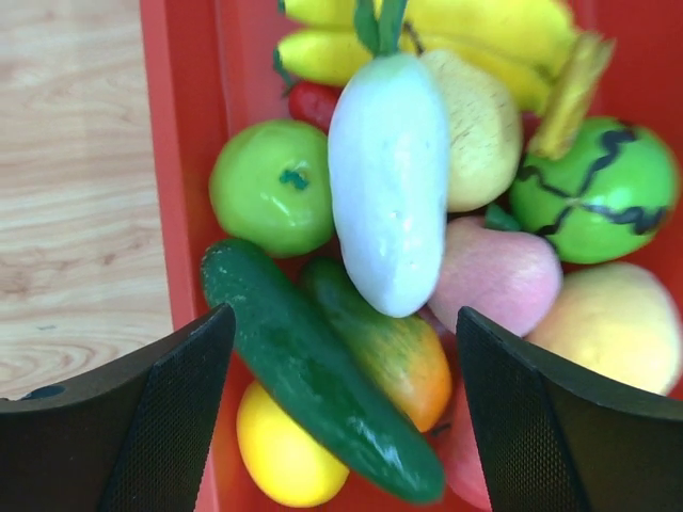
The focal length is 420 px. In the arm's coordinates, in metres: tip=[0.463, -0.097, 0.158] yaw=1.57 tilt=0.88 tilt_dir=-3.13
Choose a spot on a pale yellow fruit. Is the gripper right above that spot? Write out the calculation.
Pale yellow fruit: at (613, 322)
Going straight down, the gripper lands at: (348, 299)
Offset right in the picture: about 0.137 m
Offset up in the picture: about -0.010 m
Picture right, in the arm's axes = (cos(yaw), sin(yaw)) = (cos(1.57), sin(1.57)) = (0.001, 1.000)
Picture up, in the arm's axes = (-sin(yaw), cos(yaw)) = (-1.000, 0.001)
Move = offset right * picture right + offset up * picture up = 0.137 * (0.001, 1.000) + (-0.010) * (-1.000, 0.001) = (0.010, 0.137) m
New position = tip + move = (0.463, -0.097) + (0.010, 0.137) = (0.473, 0.040) m
Length of the move = sqrt(0.010^2 + 0.137^2) = 0.137 m
Lined up (within 0.02 m)? 0.137 >= 0.02, so no
